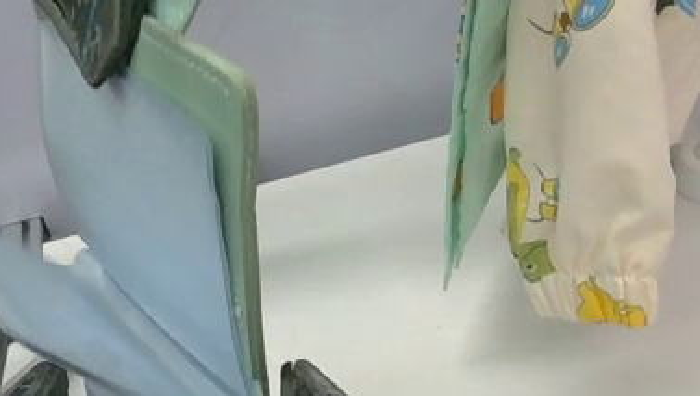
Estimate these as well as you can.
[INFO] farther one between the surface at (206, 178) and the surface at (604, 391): The surface at (604, 391).
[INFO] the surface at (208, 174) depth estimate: 14 centimetres.
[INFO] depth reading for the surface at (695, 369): 56 centimetres.
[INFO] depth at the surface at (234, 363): 16 centimetres.
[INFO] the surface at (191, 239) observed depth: 16 centimetres.
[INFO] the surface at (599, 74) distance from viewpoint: 37 centimetres.
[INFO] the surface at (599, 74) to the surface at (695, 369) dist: 27 centimetres.
